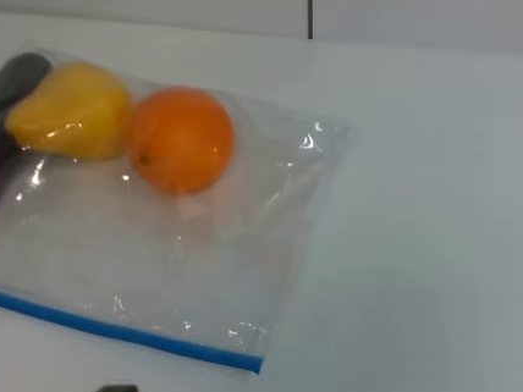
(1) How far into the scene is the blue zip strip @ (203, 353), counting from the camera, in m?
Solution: 0.440 m or so.
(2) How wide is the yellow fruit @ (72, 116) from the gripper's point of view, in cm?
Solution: Best guess: 7.0 cm.
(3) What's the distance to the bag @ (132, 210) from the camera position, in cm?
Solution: Maybe 52.6 cm.
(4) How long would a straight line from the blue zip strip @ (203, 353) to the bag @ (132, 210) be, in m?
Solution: Straight line: 0.140 m.
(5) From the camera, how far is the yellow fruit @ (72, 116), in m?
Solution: Roughly 0.515 m.
